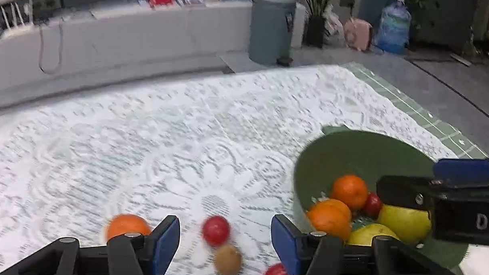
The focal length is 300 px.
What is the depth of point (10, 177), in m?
0.349
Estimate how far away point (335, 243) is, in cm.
9.4
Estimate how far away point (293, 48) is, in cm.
194.8
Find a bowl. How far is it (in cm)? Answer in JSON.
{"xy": [364, 148], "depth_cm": 33.1}
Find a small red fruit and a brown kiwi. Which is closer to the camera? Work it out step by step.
Small red fruit: pixel (370, 204), depth ≈ 31.8 cm
Brown kiwi: pixel (227, 260), depth ≈ 26.3 cm
Compare the depths: 26.3 < 31.8
Closer to the camera: brown kiwi
